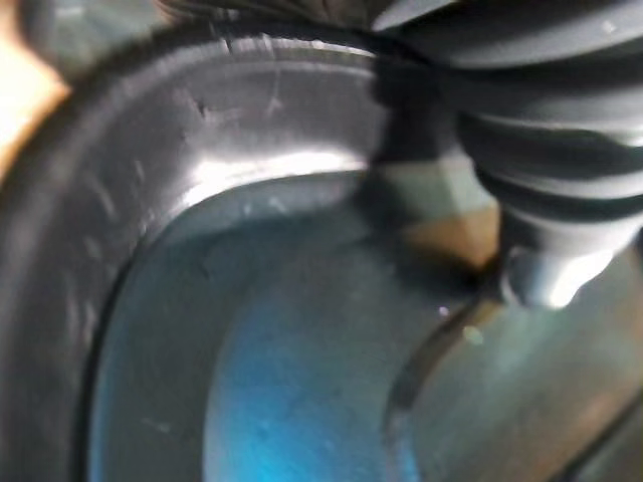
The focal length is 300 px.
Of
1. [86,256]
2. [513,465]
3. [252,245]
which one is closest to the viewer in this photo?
[86,256]

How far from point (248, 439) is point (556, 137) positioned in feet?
0.32

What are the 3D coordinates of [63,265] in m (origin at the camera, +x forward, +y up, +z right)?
(0.056, -0.003, -0.049)

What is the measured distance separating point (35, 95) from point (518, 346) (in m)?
0.18

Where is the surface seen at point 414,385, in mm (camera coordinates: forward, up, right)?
(97, -43, 26)

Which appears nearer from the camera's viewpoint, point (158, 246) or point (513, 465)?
point (158, 246)

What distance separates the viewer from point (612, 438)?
0.12 metres

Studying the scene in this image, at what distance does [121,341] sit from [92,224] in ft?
0.08

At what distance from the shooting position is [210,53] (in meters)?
0.07

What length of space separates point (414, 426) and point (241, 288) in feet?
0.22

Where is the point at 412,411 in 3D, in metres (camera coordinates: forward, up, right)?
(0.095, -0.050, 0.025)

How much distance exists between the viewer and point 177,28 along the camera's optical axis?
2.45 inches

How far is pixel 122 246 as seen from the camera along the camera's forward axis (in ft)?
0.22

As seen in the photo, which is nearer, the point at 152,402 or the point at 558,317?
the point at 152,402

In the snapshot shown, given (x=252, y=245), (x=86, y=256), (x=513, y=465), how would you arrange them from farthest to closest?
(x=513, y=465), (x=252, y=245), (x=86, y=256)

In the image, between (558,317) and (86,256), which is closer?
(86,256)

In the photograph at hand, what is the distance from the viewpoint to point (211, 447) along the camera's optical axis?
68 millimetres

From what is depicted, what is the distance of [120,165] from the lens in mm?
64

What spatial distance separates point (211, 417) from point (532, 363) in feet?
0.38

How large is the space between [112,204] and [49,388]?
35mm

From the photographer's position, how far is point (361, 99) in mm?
81

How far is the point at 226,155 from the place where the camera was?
3.01 inches

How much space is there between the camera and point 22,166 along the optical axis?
0.05 meters
